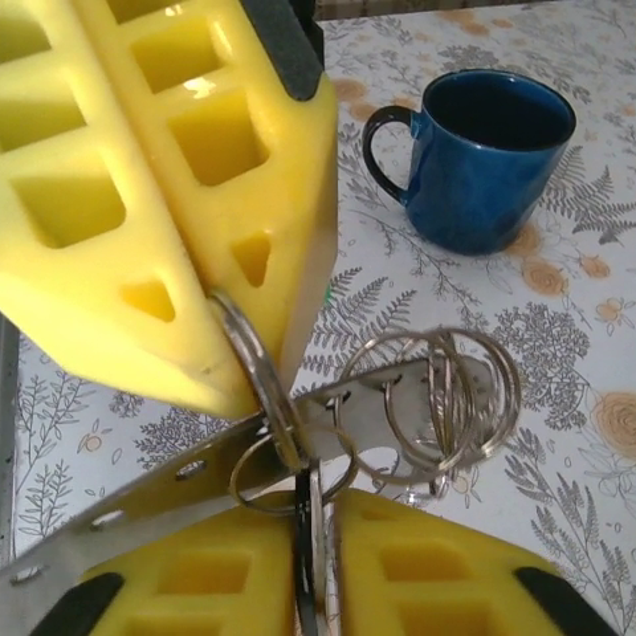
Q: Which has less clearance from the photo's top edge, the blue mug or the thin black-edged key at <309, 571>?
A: the blue mug
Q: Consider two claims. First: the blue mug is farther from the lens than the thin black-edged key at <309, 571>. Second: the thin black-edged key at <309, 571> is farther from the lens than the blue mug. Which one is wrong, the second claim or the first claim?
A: the second claim
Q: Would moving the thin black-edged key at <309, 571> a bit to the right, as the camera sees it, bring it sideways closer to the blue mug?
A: yes
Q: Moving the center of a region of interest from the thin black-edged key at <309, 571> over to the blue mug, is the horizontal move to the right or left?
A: right
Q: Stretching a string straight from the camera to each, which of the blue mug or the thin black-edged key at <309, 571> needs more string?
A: the blue mug
